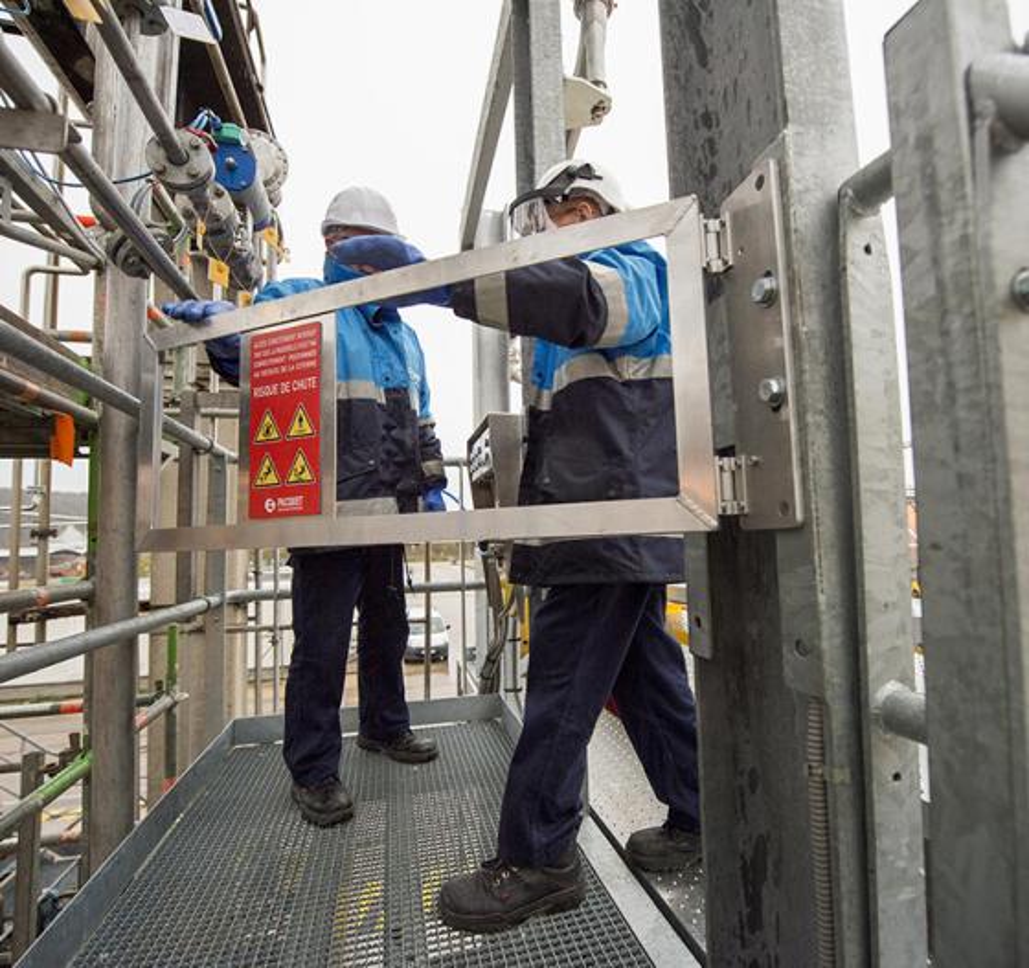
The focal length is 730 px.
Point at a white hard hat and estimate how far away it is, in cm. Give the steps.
Position in the image: (565, 190)
Edge pixels: (511, 212), (614, 177)
Apparent span = sqrt((614 - 511)**2 + (212 - 177)**2) = 109 px
True span ~ 25.0 cm
Distance = focal length * true span / apparent span = 730 * 25.0 / 109 = 167.4 cm
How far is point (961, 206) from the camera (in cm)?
72.9
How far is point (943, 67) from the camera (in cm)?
73.7
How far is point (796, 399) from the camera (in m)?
0.930
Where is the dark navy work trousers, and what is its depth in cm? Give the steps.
Position in the image: (576, 698)
Edge pixels: (546, 864), (638, 585)
Apparent span = sqrt((638 - 546)**2 + (864 - 585)**2) = 294 px
True span ~ 64.4 cm
Distance = focal length * true span / apparent span = 730 * 64.4 / 294 = 159.9 cm
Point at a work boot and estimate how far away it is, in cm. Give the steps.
Position in the image: (509, 895)
Edge pixels: (440, 908), (585, 880)
Apparent span = sqrt((585 - 440)**2 + (908 - 880)**2) = 148 px
True span ~ 32.3 cm
Distance = focal length * true span / apparent span = 730 * 32.3 / 148 = 159.3 cm
